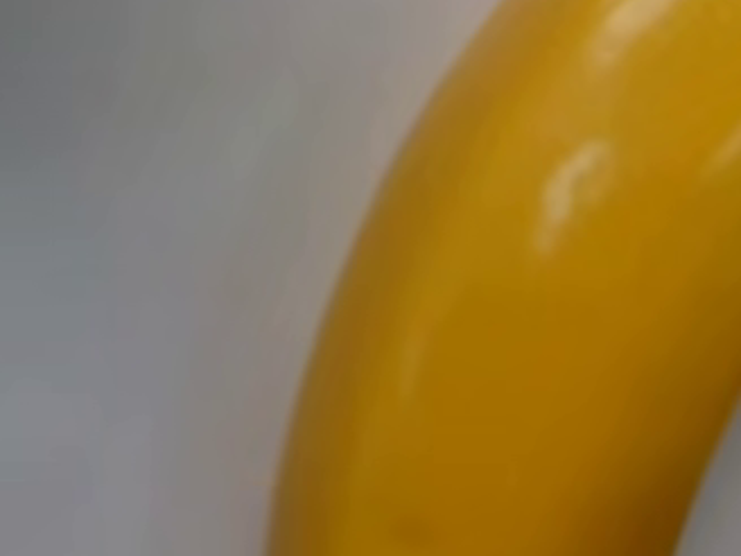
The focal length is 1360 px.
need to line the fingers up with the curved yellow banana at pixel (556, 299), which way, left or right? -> right
